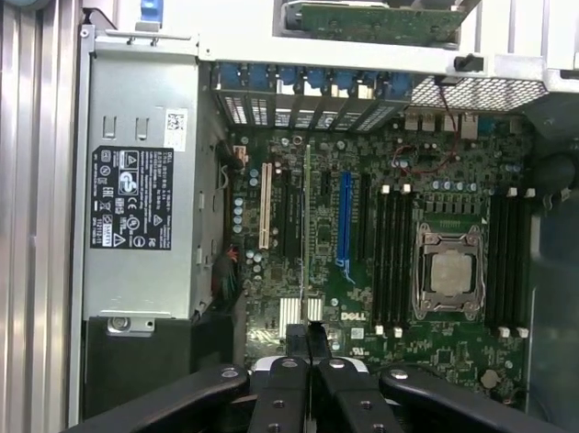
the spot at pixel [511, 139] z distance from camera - 390 millimeters
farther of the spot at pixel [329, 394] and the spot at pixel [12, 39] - the spot at pixel [12, 39]
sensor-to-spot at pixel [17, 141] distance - 383 millimeters
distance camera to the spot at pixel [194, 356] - 232 millimeters
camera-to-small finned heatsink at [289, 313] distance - 371 millimeters
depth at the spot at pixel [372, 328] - 382 millimeters
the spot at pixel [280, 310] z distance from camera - 371 millimeters
